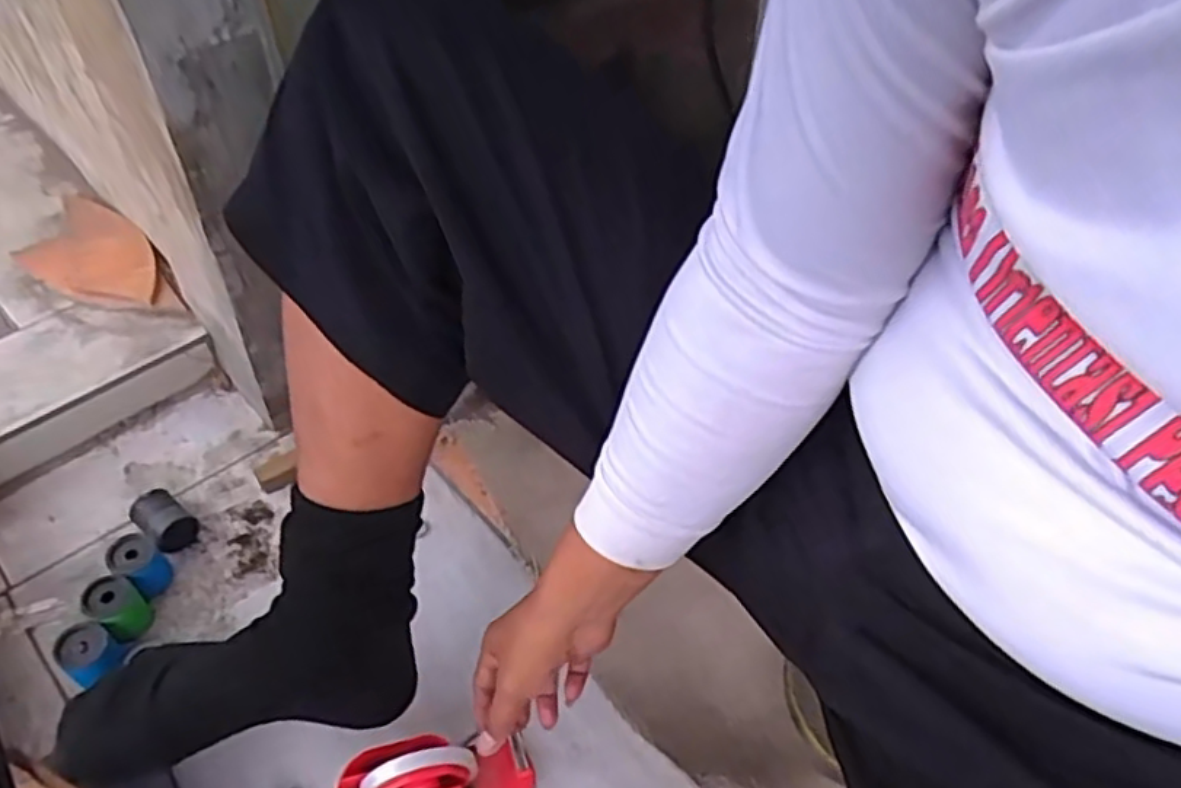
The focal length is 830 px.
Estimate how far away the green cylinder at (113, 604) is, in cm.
75.2
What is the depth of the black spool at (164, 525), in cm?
81.3
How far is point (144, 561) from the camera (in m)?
0.758
